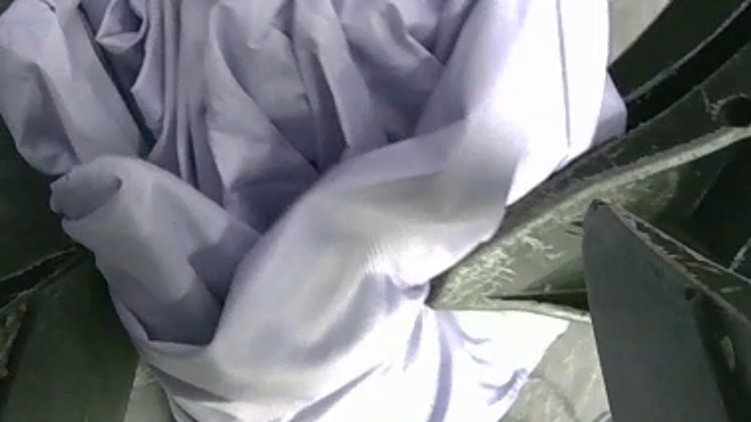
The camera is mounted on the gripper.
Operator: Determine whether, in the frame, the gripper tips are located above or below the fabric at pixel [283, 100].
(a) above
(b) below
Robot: (b) below
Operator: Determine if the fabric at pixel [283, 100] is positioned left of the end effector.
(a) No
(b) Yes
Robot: (b) Yes
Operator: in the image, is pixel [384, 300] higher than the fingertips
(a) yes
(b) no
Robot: (b) no
